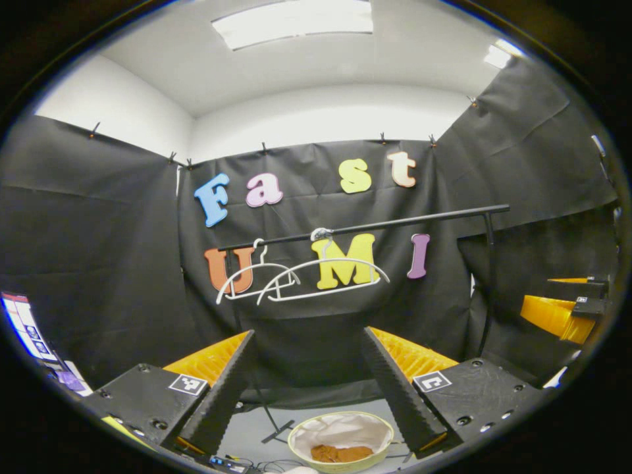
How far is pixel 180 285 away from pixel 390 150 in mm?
1521

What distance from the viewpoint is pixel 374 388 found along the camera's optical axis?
939 mm

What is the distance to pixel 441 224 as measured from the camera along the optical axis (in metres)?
1.045

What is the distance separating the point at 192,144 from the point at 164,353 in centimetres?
212.1

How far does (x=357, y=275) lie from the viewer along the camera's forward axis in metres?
1.071

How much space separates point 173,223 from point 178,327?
68.5 cm

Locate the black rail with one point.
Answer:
[412, 220]

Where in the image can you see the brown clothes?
(341,453)

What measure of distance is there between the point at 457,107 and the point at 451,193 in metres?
1.608

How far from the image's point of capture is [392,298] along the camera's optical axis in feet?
3.394

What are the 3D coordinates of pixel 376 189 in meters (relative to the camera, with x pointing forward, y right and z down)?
(1.115, 0.331, -0.295)

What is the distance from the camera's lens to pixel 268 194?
115.4 centimetres

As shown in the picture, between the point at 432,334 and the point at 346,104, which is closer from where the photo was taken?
the point at 432,334

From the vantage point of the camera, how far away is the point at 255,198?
1.153 m

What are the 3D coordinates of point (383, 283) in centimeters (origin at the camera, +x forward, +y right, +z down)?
(104.7, 35.2, 27.4)

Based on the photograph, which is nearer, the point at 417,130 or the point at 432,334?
the point at 432,334

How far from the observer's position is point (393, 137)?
1.175m

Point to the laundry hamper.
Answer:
[380, 440]

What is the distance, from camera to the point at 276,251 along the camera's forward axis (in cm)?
110.2
